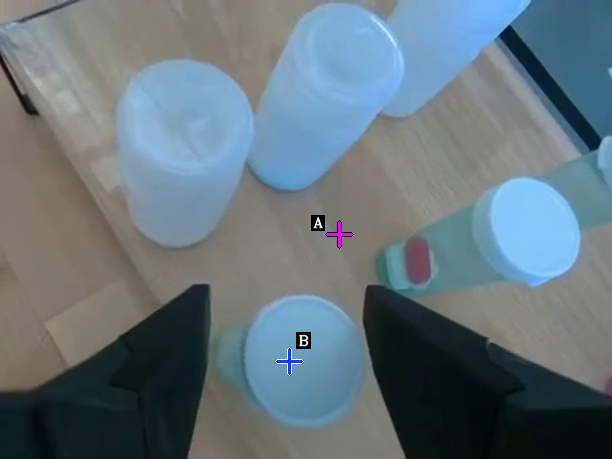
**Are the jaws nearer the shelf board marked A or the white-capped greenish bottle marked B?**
white-capped greenish bottle

